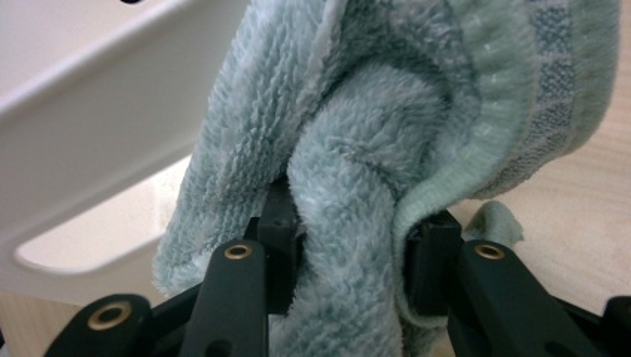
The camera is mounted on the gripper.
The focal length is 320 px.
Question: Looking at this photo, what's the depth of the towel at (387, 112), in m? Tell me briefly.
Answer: The towel at (387, 112) lies at roughly 0.072 m from the camera.

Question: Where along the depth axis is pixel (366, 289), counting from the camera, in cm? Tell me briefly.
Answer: The estimated depth of pixel (366, 289) from the camera is 7.1 cm.

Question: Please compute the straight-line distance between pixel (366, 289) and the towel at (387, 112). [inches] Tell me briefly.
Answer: A straight line from pixel (366, 289) to the towel at (387, 112) would be 1.5 in long.

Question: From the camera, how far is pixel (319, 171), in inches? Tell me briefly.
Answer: Along the camera's viewing axis, pixel (319, 171) is 3.0 in out.

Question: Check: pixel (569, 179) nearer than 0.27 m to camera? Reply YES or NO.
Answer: YES

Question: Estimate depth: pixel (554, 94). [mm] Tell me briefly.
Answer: Seen from the camera, pixel (554, 94) lies at a depth of 65 mm.

